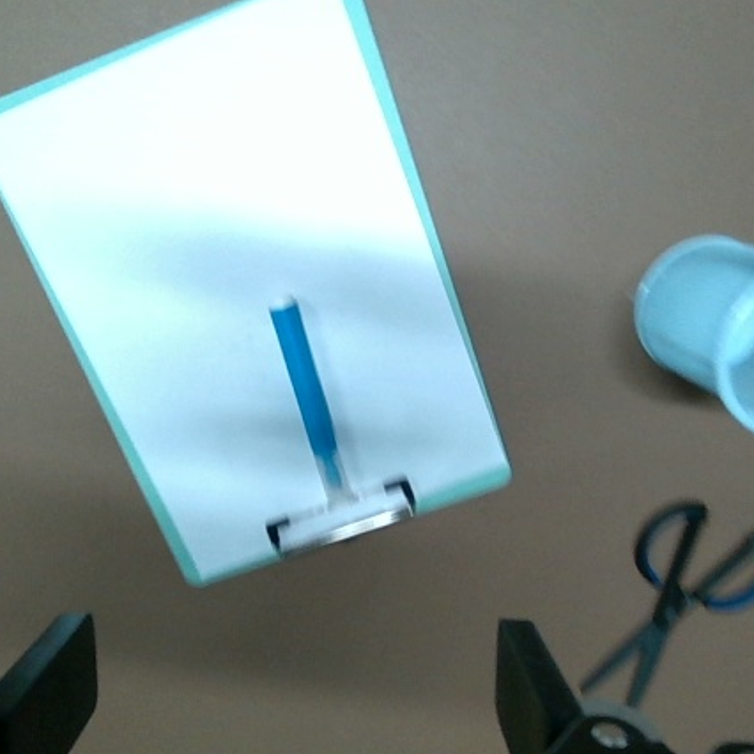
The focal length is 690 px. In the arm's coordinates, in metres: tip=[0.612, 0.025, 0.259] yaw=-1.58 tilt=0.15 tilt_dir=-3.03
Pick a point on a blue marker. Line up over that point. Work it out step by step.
Blue marker: at (285, 314)
Going straight down, the gripper lands at: (317, 381)
Offset right in the picture ≈ -0.016 m
Offset up in the picture ≈ 0.040 m
Picture right, in the arm's axes = (cos(yaw), sin(yaw)) = (cos(-1.58), sin(-1.58)) = (-0.009, -1.000)
Picture up, in the arm's axes = (-sin(yaw), cos(yaw)) = (1.000, -0.009)
Move = offset right · picture right + offset up · picture up = -0.016 · (-0.009, -1.000) + 0.040 · (1.000, -0.009) = (0.040, 0.016) m
Target = tip + move = (0.612, 0.025) + (0.040, 0.016) = (0.652, 0.041) m
Distance to move = √(0.040² + 0.016²) = 0.043 m
Lined up before the move (within 0.02 m)? 0.043 ≥ 0.02, so no
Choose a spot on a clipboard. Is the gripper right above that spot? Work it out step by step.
Clipboard: at (220, 170)
Going straight down, the gripper lands at: (317, 381)
Offset right in the picture ≈ -0.051 m
Offset up in the picture ≈ 0.119 m
Picture right, in the arm's axes = (cos(yaw), sin(yaw)) = (cos(-1.58), sin(-1.58)) = (-0.009, -1.000)
Picture up, in the arm's axes = (-sin(yaw), cos(yaw)) = (1.000, -0.009)
Move = offset right · picture right + offset up · picture up = -0.051 · (-0.009, -1.000) + 0.119 · (1.000, -0.009) = (0.119, 0.050) m
Target = tip + move = (0.612, 0.025) + (0.119, 0.050) = (0.731, 0.075) m
Distance to move = √(0.119² + 0.050²) = 0.129 m
Lined up (within 0.02 m)? 0.129 ≥ 0.02, so no
